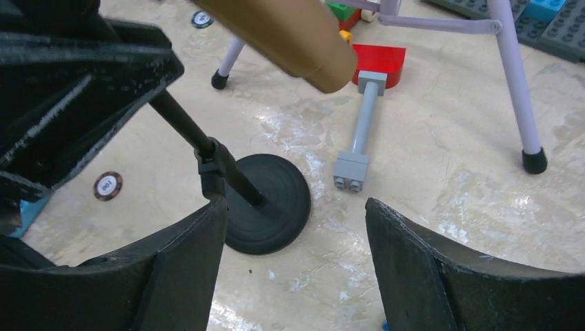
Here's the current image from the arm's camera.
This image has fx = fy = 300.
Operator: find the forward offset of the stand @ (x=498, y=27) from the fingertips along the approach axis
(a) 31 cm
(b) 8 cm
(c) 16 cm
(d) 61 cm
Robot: (c)
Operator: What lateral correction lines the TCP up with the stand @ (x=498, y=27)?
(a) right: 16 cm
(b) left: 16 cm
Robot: (a)
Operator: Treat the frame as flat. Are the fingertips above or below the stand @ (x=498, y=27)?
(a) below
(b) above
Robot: (a)
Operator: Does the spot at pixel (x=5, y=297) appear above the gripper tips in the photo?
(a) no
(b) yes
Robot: (a)
